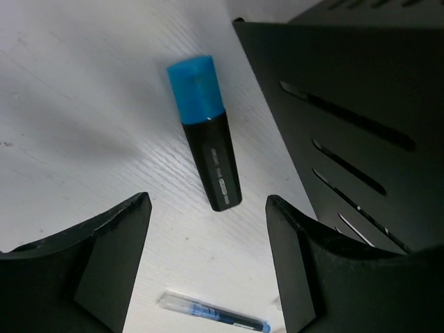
The gap between the jaw tips and the pen at (212, 311) is about 7 in.
The distance between the camera and the blue-capped highlighter at (206, 148) comes out to 7 in.
